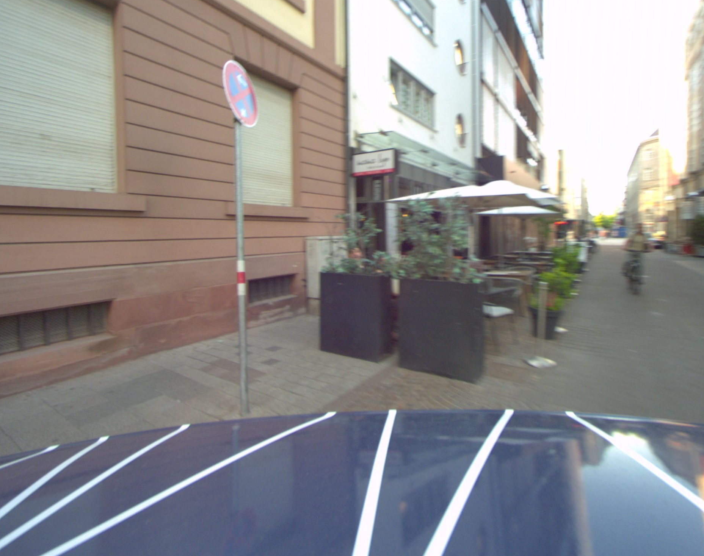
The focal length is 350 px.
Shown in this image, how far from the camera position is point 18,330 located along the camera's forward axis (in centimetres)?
365

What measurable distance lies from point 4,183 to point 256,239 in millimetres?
2679

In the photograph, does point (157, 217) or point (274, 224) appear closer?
point (157, 217)

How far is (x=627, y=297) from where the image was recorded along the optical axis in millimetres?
8169

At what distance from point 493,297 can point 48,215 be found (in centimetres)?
569

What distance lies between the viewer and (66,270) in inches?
153

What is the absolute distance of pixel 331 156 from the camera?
22.1ft

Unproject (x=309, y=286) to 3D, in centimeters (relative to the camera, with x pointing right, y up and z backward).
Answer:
(-70, -14, -632)

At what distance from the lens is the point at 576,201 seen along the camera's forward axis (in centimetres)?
5813

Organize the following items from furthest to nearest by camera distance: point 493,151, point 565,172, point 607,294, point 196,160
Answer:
point 565,172, point 493,151, point 607,294, point 196,160

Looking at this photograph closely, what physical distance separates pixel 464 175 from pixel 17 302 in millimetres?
12399

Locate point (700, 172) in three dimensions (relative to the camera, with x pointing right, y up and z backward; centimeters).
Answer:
(2695, 800, -2284)

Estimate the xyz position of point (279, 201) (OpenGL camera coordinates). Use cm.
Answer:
(-124, 137, -617)

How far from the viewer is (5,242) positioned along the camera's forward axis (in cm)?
352

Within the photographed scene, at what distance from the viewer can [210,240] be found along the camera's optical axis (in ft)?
16.4

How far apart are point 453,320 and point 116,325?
366cm

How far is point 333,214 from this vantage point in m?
6.94

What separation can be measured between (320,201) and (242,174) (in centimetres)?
155

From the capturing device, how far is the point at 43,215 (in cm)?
364

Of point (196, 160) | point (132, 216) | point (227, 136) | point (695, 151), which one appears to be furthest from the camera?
point (695, 151)

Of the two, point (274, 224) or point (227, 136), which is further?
point (274, 224)

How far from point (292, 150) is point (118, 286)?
3.46m

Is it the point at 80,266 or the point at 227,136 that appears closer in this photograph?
the point at 227,136
